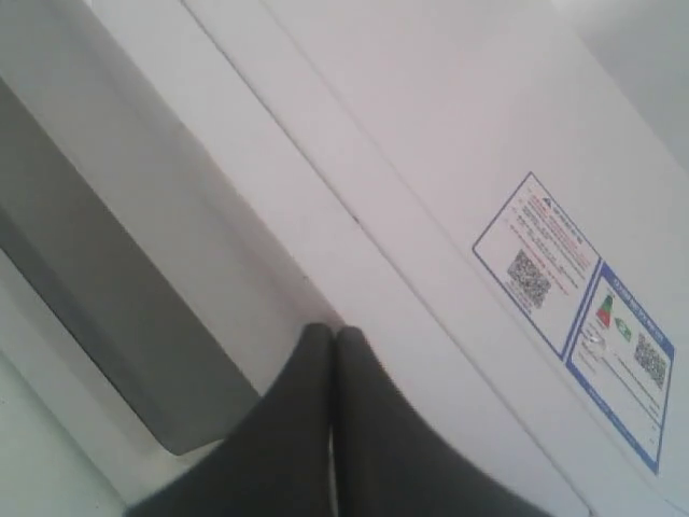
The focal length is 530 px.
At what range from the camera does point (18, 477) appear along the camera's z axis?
0.281m

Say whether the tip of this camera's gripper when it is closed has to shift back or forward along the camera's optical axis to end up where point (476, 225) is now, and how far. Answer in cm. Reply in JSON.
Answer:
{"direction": "forward", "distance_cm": 4.4}

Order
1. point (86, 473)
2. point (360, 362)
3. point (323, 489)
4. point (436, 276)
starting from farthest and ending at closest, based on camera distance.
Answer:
point (86, 473), point (436, 276), point (360, 362), point (323, 489)

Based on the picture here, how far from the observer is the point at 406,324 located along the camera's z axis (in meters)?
0.131

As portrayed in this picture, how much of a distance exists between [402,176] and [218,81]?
0.187ft

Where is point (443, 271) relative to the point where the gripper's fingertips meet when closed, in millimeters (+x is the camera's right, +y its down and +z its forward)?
(28, -22, 26)

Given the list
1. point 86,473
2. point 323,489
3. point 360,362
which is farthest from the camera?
point 86,473

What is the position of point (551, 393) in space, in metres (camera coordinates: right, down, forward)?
(0.059, 0.045, 0.151)

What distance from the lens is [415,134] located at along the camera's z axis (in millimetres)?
164

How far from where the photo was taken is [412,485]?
0.065 meters

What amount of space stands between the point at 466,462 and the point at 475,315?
7.7 centimetres

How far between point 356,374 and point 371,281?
36 millimetres

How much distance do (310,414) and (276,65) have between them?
94mm

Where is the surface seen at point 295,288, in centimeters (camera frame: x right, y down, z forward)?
(-1.1, 1.2, 12.4)

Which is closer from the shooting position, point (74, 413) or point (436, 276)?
point (436, 276)

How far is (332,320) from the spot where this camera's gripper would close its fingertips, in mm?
13

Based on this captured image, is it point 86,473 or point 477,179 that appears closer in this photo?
point 477,179

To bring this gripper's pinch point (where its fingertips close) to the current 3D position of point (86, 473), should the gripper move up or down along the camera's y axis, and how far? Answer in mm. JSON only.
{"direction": "down", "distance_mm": 101}

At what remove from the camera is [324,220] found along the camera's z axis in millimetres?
129

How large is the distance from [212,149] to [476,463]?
0.095 meters

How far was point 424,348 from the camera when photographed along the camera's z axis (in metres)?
0.131

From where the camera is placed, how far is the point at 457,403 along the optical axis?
0.130m

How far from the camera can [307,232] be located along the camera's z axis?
12.5 centimetres

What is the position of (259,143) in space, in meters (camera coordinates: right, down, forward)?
(-0.020, -0.022, 0.127)

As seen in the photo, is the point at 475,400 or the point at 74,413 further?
the point at 74,413

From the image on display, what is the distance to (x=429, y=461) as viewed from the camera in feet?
0.234

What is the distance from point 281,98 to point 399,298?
60 millimetres
